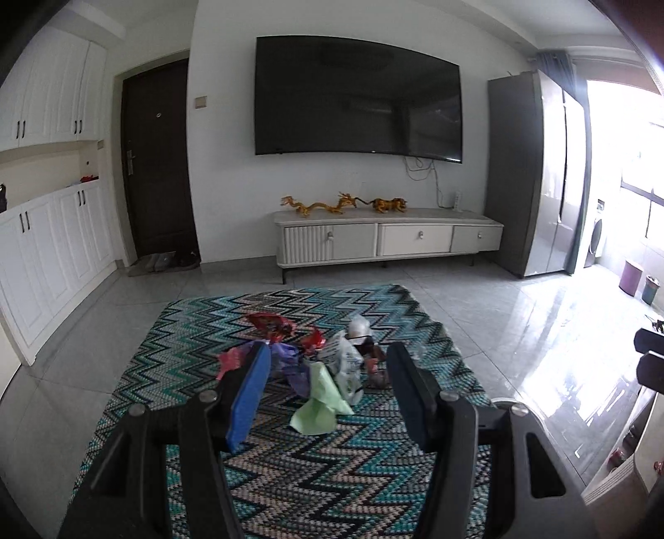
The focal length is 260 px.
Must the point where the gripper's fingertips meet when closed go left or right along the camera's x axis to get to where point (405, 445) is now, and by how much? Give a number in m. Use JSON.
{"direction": "right", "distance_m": 0.092}

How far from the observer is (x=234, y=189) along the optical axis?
5.148 ft

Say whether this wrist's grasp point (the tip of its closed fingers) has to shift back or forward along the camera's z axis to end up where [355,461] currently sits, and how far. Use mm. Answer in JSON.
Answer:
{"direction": "forward", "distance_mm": 104}

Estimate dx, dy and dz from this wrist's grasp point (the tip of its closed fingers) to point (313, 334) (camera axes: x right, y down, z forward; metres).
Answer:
(-0.023, 0.053, 0.263)

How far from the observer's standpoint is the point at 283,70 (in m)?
1.209

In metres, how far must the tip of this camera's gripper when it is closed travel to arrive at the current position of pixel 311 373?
0.187

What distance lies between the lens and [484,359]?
3.185ft

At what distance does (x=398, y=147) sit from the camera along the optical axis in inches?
63.15

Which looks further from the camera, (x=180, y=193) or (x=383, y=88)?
(x=180, y=193)

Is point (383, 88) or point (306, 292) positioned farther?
point (383, 88)

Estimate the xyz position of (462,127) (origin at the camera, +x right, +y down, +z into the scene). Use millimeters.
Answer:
(1076, -1214, 1576)

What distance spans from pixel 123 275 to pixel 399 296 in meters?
2.398

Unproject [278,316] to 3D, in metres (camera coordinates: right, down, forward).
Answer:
(-0.075, 0.057, 0.377)

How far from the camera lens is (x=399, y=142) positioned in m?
1.583

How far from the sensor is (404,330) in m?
0.450

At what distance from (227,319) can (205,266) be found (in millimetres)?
1480

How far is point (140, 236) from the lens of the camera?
207.1 cm

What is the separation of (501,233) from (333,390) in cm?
221.9

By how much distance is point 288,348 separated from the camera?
1.182ft

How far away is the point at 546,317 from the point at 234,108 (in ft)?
8.143

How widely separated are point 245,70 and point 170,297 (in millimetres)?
1618

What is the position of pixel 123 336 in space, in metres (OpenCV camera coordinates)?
(-1.192, 0.336, 1.095)

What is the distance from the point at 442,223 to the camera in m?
1.658

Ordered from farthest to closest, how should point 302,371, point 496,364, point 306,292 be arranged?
point 496,364 → point 306,292 → point 302,371

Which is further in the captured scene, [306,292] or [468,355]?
[468,355]

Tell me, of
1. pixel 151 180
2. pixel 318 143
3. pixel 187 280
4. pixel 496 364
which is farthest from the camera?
pixel 151 180

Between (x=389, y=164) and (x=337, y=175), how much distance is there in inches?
15.96
